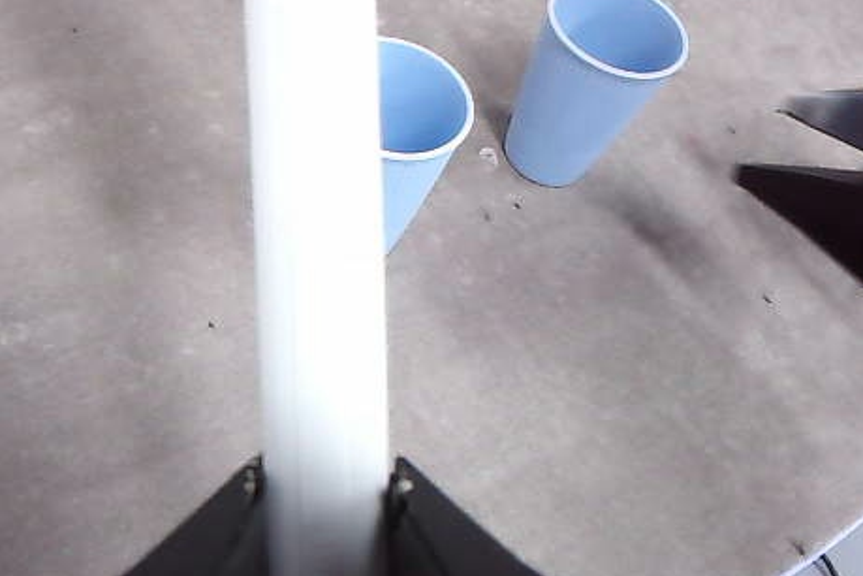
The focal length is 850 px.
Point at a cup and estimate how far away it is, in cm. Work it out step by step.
Location: (611, 42)
Endpoints: (539, 40), (628, 121)
Size in pixels = sqrt((628 - 539)**2 + (121 - 40)**2) = 120 px
True size ~ 7.0 cm
Depth = focal length * true size / size in pixels = 850 * 7.0 / 120 = 49.6 cm
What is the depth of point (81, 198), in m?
0.485
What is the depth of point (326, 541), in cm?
11.6
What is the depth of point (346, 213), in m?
0.113
